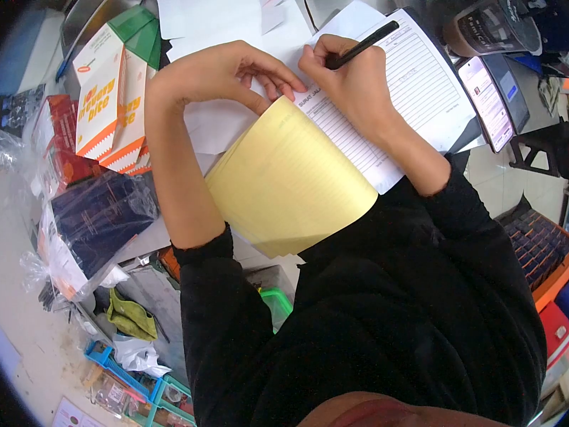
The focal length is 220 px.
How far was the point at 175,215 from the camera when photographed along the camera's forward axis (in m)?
0.22

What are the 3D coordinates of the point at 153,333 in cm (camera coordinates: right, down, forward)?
(-41.2, 36.7, 50.9)

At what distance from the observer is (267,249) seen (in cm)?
33.1

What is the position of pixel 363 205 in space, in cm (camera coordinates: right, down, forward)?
(8.9, -0.9, 23.7)

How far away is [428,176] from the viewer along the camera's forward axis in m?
0.20

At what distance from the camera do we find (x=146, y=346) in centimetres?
56.3

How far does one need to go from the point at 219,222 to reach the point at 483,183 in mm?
1460

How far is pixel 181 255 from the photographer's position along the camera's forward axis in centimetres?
27.1

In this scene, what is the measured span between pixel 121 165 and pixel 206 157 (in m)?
0.12

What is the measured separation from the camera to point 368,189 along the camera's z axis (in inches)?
9.25

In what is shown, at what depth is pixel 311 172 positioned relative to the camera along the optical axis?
227 millimetres

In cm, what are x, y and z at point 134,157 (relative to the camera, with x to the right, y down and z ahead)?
(-18.0, -6.5, 20.9)

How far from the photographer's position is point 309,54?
17.6 cm

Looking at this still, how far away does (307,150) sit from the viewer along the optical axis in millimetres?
217
